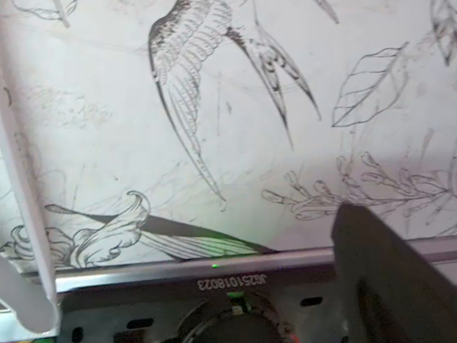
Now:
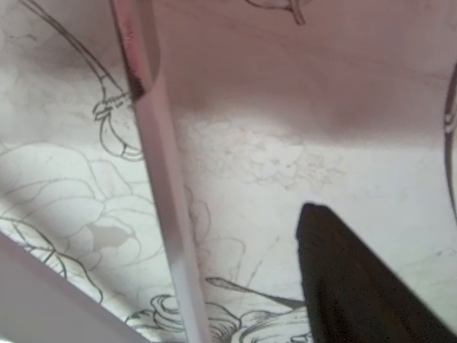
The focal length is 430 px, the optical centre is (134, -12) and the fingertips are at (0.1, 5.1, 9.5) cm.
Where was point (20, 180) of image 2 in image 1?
out of view
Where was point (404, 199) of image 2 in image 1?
[147, 127]
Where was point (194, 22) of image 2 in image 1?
[13, 29]
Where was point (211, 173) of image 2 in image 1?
[36, 122]
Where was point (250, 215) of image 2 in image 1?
[64, 150]
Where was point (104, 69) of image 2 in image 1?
out of view
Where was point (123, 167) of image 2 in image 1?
out of view
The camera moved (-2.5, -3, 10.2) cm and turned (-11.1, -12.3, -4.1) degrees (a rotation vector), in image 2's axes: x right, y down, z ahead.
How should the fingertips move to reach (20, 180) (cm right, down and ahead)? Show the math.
Match in image 1: out of view, so can't triangulate
Depth ≈ 12.0 cm
Right of the camera ≈ -3.2 cm
Down from the camera ≈ 5.0 cm
Offset = (right, down, depth) - fingertips = (-3.2, 5.0, 12.0) - (0.1, 5.1, 9.5) = (-3.3, -0.1, 2.5) cm
If I closed now, would that point be between the fingertips? no
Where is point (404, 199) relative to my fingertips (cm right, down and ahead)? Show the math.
Match in image 1: (147, 127)
Lens distortion: small
Corrected for the turn = (147, 127) rotated by (11.1, 12.3, 4.1) degrees = (232, 45)
Shift in x = 232 - 404 = -172 px
Pixels from centre = 232 - 134 = 98 px
Depth = (focal length × move right - pixels from centre × move ahead) / shift = (430 × (-2.5) - 98 × 10.2) / (-172) = (-1075 - 999.6) / (-172) = -2074.6 / (-172) = 12.1 cm
Right of the camera ≈ 7.6 cm
Down from the camera ≈ 5.5 cm
Offset = (right, down, depth) - fingertips = (7.6, 5.5, 12.1) - (0.1, 5.1, 9.5) = (7.5, 0.4, 2.6) cm
If I closed now, would that point be between the fingertips? no
